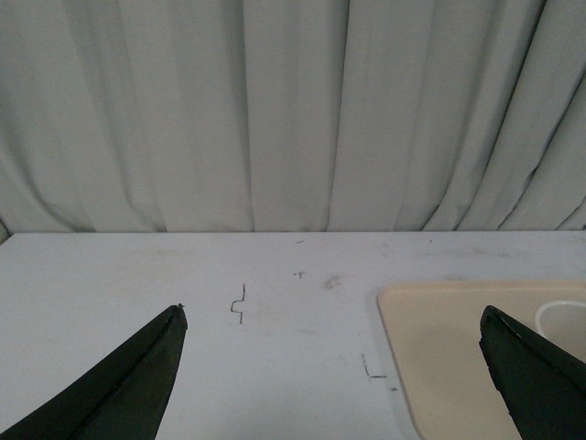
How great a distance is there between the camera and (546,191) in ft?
1.844

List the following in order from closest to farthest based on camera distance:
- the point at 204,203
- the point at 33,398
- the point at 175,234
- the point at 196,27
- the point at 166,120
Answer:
the point at 33,398
the point at 196,27
the point at 166,120
the point at 204,203
the point at 175,234

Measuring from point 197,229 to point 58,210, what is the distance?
220 millimetres

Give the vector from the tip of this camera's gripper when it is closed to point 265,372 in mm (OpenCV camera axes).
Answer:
(-37, 131, 276)

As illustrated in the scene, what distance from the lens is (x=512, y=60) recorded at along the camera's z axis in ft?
1.480

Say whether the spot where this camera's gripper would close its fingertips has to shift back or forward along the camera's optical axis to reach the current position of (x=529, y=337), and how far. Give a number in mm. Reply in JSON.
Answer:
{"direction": "back", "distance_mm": 18}

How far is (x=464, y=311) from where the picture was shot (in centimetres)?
45.3

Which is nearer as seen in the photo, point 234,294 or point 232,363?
point 232,363

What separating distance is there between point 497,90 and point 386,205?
0.213m

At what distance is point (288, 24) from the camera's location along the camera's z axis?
0.405m

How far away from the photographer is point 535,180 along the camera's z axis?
554 millimetres

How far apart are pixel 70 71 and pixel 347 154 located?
357 mm

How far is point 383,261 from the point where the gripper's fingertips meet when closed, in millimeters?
459

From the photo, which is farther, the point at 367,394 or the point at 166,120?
the point at 166,120

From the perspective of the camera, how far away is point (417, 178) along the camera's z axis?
549 mm

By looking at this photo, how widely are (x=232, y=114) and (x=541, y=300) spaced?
46.8 cm

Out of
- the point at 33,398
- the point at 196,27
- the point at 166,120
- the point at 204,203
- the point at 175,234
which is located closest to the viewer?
the point at 33,398

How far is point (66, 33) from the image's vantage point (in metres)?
0.403

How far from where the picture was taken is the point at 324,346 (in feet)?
1.332

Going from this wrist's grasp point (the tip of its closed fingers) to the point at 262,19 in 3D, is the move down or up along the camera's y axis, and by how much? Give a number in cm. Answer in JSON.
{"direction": "up", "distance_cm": 24.8}

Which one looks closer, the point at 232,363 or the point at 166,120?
the point at 232,363

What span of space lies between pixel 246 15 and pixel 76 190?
0.350 m

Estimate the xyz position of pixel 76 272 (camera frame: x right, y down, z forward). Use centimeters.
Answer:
(-30.9, 6.7, 51.8)

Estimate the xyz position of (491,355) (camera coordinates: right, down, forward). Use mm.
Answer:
(52, 34, 95)

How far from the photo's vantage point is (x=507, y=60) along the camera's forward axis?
44.7 centimetres

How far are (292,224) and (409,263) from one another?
0.190 metres

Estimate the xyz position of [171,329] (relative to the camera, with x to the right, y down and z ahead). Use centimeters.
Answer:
(-3.0, 2.6, 9.0)
